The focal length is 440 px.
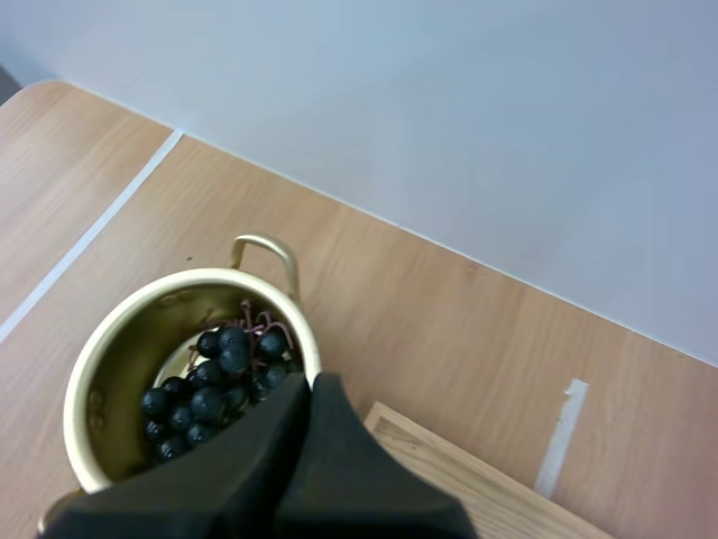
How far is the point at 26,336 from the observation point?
1.234 ft

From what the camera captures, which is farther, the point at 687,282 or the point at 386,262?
the point at 386,262

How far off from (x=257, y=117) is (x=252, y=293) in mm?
156

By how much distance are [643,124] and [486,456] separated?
0.24 metres

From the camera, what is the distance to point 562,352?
343 millimetres

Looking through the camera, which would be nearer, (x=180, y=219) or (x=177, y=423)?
(x=177, y=423)

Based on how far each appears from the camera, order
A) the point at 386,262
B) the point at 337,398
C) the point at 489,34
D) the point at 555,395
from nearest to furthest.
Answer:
1. the point at 337,398
2. the point at 489,34
3. the point at 555,395
4. the point at 386,262

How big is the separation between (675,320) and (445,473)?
198 millimetres

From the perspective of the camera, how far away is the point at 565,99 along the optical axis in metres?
0.21

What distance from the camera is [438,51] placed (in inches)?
8.67

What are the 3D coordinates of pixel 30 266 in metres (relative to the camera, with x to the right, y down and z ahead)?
(-0.312, -0.007, 0.406)

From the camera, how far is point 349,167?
1.177 ft

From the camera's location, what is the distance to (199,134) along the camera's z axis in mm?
452

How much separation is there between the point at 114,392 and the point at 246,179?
0.23 metres

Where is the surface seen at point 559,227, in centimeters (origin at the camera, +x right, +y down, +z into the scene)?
(13.2, -3.1, 28.9)

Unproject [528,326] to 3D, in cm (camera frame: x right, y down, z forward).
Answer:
(13.6, 4.3, 35.4)

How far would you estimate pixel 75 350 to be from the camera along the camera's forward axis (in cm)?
36.8

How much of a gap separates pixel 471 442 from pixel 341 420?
264 millimetres

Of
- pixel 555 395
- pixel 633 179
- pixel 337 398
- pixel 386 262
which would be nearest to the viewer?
pixel 337 398

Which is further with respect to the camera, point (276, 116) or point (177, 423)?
point (276, 116)

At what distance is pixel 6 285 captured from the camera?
1.306 feet

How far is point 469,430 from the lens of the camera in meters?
0.32

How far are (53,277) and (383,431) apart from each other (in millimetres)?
332
